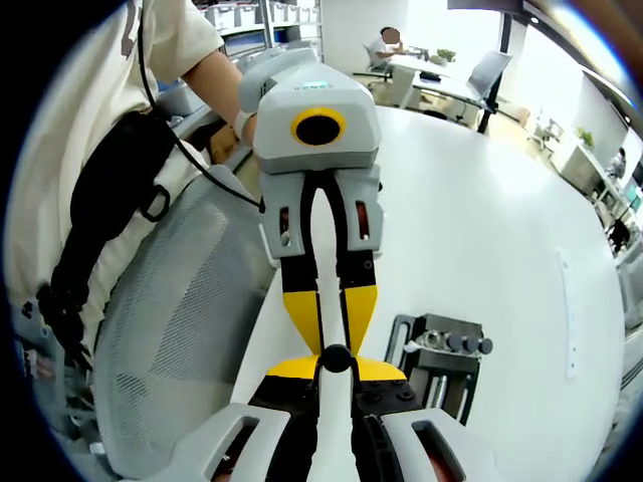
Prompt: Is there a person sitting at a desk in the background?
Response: Yes, someone is seated at a desk in the background.

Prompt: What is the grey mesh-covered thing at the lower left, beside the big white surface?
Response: A chair

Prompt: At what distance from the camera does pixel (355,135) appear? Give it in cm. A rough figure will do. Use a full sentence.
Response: The z-distance from the camera to pixel (355,135) is 8 cm.

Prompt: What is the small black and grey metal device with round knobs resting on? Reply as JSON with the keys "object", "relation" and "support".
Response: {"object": "black and grey metal device", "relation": "on", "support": "white table"}

